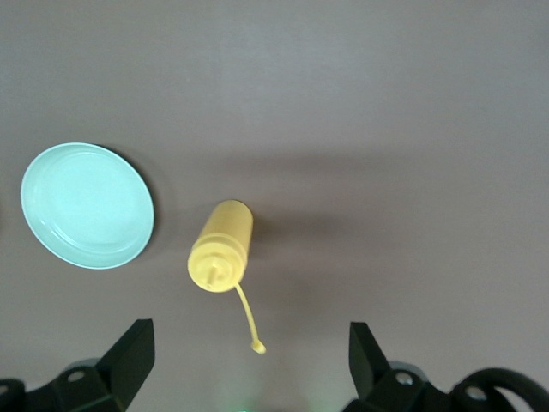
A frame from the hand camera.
required lateral move for the yellow squeeze bottle ... left
the yellow squeeze bottle depth along approach from the gripper tips ... 18.9cm
